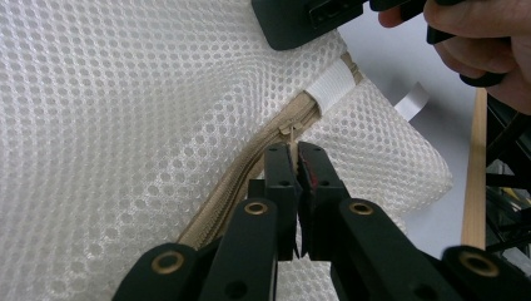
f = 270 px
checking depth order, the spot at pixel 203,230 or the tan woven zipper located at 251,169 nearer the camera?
The spot at pixel 203,230
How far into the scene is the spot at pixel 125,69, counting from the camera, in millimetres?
~137 millimetres
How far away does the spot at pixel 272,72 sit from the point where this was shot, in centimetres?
~15.8 centimetres
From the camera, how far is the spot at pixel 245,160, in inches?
~4.9 inches
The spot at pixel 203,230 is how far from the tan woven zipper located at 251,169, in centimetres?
~3.6 centimetres
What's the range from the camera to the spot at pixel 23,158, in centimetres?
~10.8 centimetres
